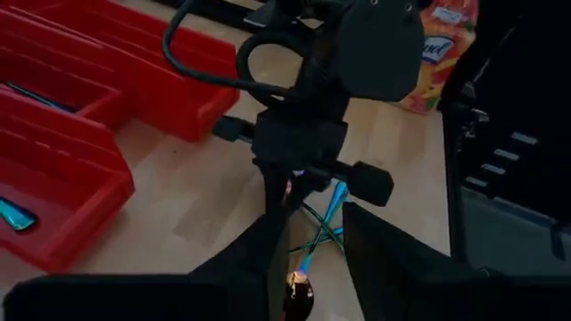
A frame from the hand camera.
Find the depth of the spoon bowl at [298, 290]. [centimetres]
28.6 centimetres
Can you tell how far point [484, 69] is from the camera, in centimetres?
55.6 centimetres
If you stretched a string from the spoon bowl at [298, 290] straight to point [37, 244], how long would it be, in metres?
0.250 metres
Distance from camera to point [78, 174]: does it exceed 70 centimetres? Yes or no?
no
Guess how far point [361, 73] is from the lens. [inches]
7.7 inches
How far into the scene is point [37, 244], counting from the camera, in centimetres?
26.8 centimetres
